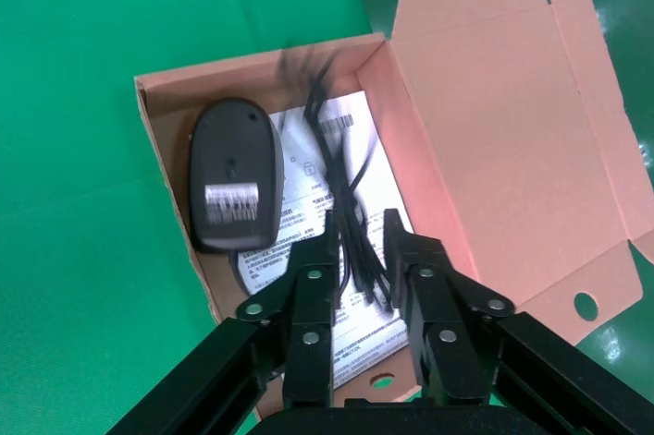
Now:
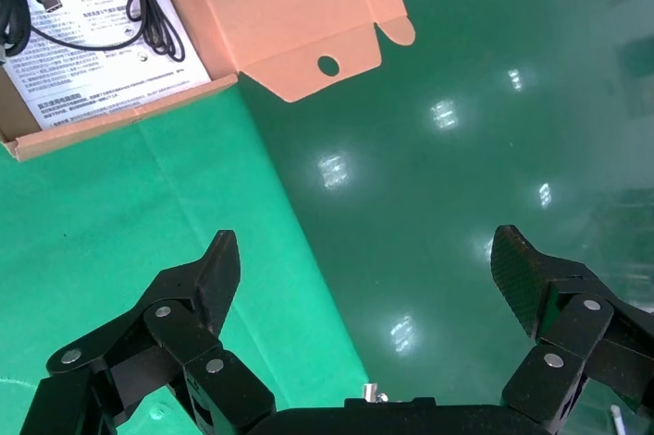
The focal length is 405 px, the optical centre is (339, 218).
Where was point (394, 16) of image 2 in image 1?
[649, 228]
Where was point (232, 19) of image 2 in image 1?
[488, 265]
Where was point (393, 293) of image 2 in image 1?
out of view
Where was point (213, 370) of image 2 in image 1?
on the gripper
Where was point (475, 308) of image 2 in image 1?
out of view
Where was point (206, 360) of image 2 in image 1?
on the gripper
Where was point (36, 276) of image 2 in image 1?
out of view
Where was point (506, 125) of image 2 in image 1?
out of view
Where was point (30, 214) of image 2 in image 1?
out of view
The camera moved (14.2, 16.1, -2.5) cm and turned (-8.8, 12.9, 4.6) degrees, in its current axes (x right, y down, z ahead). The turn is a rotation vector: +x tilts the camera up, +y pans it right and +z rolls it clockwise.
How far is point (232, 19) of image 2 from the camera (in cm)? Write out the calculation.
In image 1: (488, 265)
Lens distortion: small
Without the rotation = (488, 265) rotated by (8.8, -12.9, -4.6) degrees = (391, 194)
Shift in y = 194 - 19 = 175 px
Pixels from centre = 194 - 218 = -24 px
Depth = (focal length * move down - pixels from centre * move ahead) / shift = (405 * 16.1 - (-24) * (-2.5)) / 175 = (6520.5 - 60) / 175 = 6460.5 / 175 = 36.9 cm
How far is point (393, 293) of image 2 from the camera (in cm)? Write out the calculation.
In image 1: out of view, so can't triangulate
Estimated depth ≈ 54.2 cm
